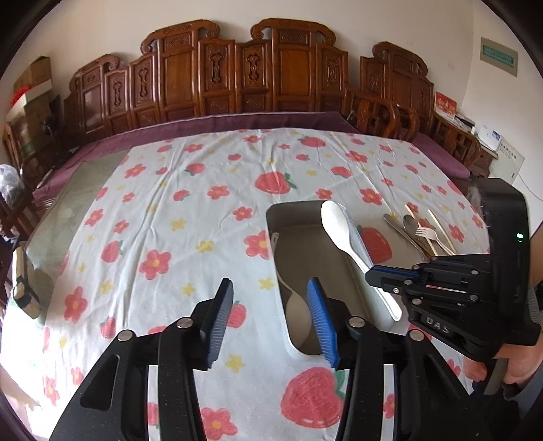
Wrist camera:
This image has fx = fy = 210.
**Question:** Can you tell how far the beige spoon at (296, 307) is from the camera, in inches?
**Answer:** 9 inches

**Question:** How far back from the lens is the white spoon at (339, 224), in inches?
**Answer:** 8 inches

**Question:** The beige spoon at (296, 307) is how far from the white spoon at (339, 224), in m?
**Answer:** 0.11 meters

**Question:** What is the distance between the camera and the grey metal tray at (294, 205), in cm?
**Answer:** 31 centimeters

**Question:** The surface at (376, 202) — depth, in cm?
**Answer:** 40 centimeters

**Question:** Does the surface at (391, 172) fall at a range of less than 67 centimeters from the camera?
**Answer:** Yes

